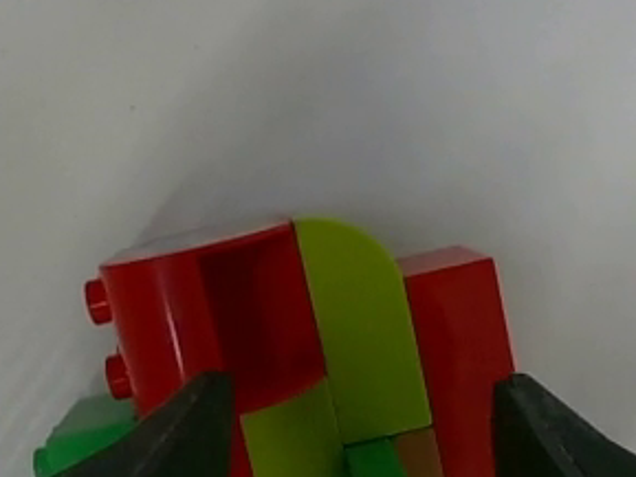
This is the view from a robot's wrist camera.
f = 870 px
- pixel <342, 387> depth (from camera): 170 millimetres
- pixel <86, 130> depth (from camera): 223 millimetres
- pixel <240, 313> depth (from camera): 162 millimetres
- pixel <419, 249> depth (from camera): 224 millimetres
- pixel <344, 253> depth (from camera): 171 millimetres
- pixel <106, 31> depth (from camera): 227 millimetres
